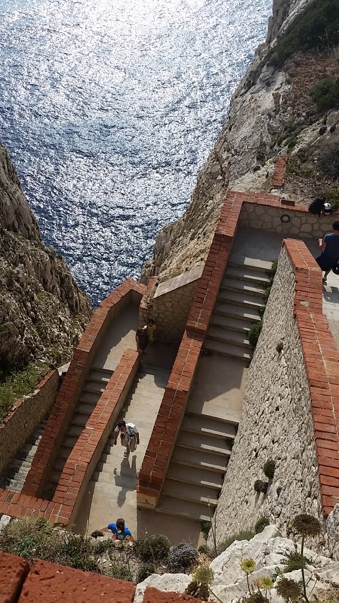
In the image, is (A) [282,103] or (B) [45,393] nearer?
(B) [45,393]

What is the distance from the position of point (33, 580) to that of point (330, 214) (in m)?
11.0

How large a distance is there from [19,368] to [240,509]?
10663mm

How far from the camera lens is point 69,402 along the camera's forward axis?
480 inches

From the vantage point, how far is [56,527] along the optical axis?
6992mm

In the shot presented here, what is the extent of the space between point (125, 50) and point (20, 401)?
248 feet

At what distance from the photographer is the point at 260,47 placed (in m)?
34.1

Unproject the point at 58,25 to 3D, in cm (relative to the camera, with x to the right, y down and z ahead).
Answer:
(-1874, -4667, 7862)

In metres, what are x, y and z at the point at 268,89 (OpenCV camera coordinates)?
(5.67, -12.09, 26.59)

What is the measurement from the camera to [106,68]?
7056 cm

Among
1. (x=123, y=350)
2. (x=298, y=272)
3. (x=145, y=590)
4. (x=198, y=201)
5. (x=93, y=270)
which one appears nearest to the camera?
(x=145, y=590)

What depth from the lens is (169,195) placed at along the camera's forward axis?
50.1m

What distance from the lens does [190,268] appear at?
14156 mm

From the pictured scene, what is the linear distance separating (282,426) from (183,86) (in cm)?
6684

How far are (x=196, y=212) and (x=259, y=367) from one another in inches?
561

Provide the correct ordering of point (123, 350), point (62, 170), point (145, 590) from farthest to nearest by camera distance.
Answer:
point (62, 170)
point (123, 350)
point (145, 590)

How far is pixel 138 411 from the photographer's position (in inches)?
460

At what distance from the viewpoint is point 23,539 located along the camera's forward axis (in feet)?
18.5

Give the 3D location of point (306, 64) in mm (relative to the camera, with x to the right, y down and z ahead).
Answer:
(7570, -13105, 25750)

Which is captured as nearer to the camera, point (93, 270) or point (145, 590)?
point (145, 590)

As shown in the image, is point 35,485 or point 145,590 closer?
point 145,590

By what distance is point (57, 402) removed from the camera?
12117mm

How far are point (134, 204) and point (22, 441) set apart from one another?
123 ft
